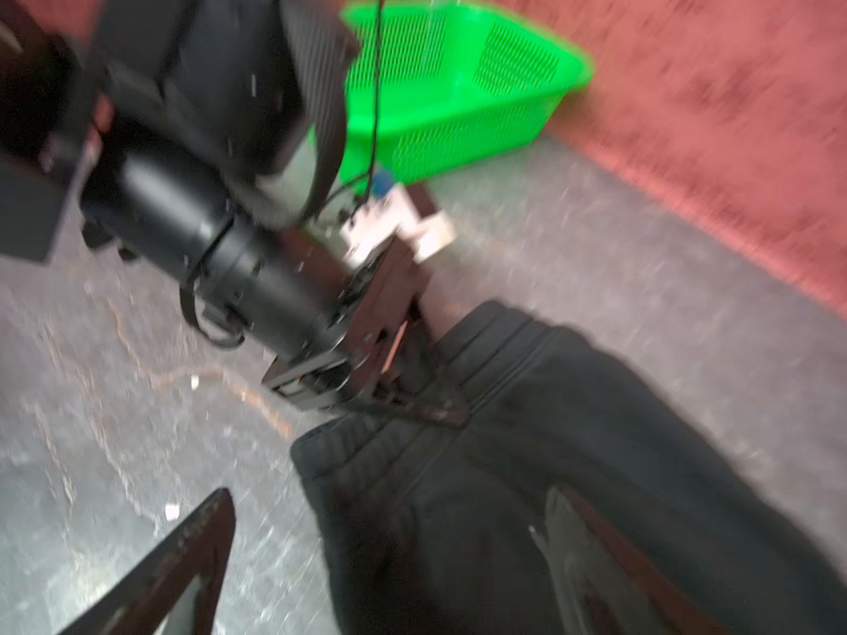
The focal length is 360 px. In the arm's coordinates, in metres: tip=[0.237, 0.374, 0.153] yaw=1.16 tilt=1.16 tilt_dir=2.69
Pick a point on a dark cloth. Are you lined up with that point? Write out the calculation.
Dark cloth: at (425, 497)
Spot straight below the gripper: (360, 569)
Gap right in the picture ≈ 0.039 m
Gap up in the picture ≈ 0.034 m
Picture right, in the arm's axes = (cos(yaw), sin(yaw)) = (cos(1.16), sin(1.16)) = (0.399, 0.917)
Picture up, in the arm's axes = (-sin(yaw), cos(yaw)) = (-0.917, 0.399)
Move = gap right × picture right + gap up × picture up = 0.039 × (0.399, 0.917) + 0.034 × (-0.917, 0.399) = (-0.016, 0.049) m
New position = tip + move = (0.237, 0.374) + (-0.016, 0.049) = (0.221, 0.423) m
Distance to move = √((-0.016)² + 0.049²) = 0.052 m
Lined up (within 0.02 m)? 0.052 ≥ 0.02, so no
